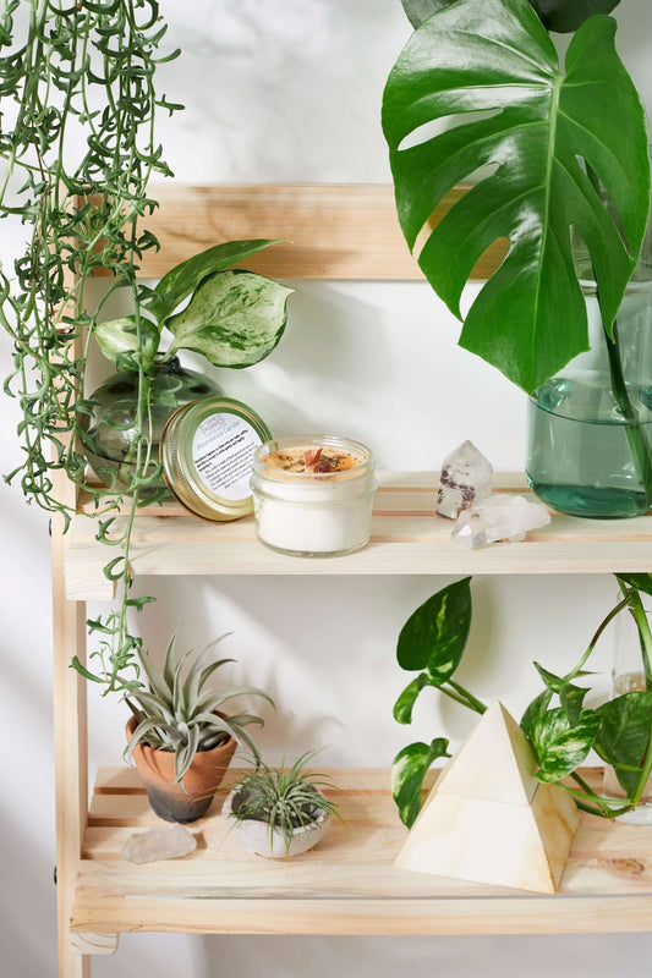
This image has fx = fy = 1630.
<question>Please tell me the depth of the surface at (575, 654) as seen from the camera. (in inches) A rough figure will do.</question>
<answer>47 in.</answer>
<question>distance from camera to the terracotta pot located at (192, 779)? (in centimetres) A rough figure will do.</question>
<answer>110 cm.</answer>
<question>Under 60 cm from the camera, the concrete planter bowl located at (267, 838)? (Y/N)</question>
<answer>N.</answer>
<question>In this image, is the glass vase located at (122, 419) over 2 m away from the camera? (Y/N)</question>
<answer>N.</answer>
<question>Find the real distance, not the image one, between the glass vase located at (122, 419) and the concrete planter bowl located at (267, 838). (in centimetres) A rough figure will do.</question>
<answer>30 cm.</answer>
